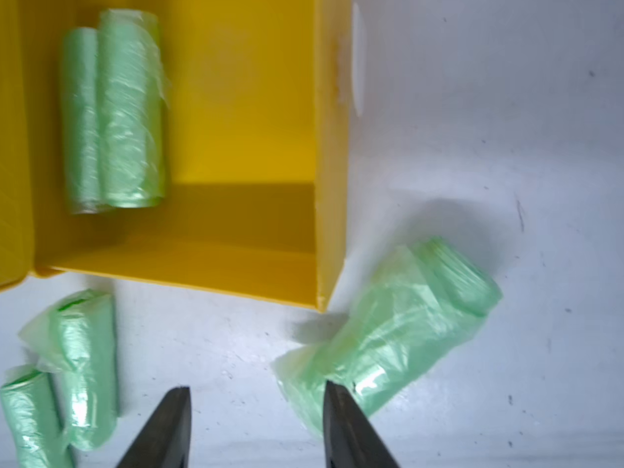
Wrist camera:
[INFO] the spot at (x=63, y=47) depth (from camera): 179 millimetres
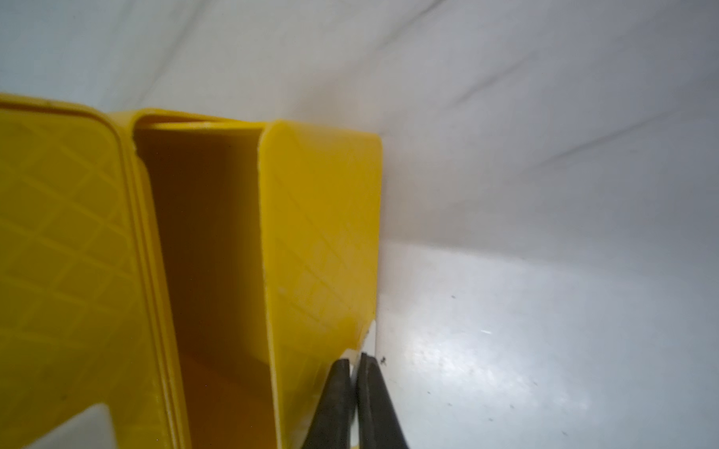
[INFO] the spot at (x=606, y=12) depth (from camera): 84 millimetres
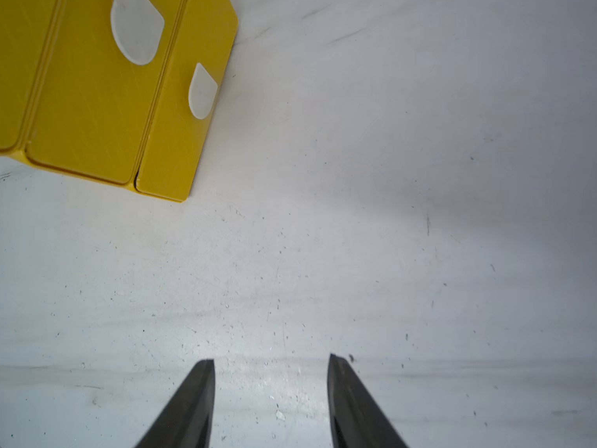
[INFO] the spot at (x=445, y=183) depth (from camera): 229 millimetres
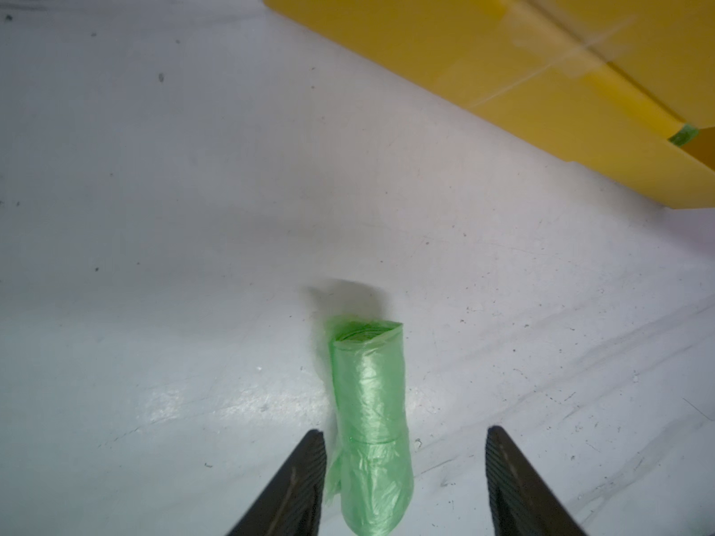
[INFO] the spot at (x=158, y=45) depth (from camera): 137 millimetres
